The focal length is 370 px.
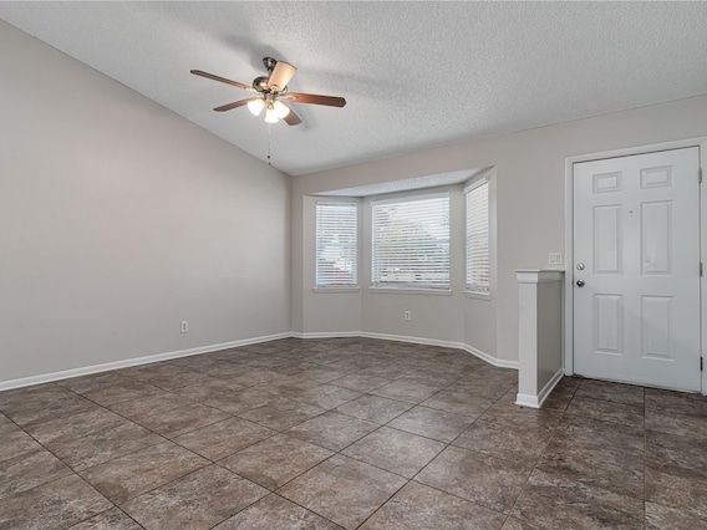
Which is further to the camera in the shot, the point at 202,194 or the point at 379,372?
the point at 202,194

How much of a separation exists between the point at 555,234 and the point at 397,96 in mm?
2082

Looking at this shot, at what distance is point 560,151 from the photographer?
11.8 ft

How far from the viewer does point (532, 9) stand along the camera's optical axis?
2395mm

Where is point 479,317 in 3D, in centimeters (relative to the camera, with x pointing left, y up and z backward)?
(-155, -65, -442)

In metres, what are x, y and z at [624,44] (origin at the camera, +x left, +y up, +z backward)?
(-1.95, 1.59, -2.57)

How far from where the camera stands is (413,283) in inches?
214

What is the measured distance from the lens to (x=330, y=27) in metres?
2.82

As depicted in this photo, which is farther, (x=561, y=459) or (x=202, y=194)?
(x=202, y=194)

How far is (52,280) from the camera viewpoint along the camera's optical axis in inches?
144

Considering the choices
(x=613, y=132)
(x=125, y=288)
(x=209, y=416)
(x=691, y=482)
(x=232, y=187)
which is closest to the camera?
(x=691, y=482)

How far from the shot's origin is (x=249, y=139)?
496 centimetres

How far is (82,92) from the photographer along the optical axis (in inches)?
152

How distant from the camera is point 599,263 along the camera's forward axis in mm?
3425

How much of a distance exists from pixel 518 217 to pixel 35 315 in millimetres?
4812

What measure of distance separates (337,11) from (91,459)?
3.26 metres

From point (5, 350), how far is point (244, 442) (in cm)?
268

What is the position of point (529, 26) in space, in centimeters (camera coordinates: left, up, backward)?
(-124, 167, -253)

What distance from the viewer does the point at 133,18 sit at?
319cm

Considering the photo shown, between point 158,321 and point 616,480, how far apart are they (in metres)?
4.48

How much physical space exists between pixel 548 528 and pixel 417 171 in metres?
3.94

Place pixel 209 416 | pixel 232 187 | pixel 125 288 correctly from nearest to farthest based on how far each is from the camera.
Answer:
pixel 209 416, pixel 125 288, pixel 232 187

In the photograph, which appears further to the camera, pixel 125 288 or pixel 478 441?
pixel 125 288
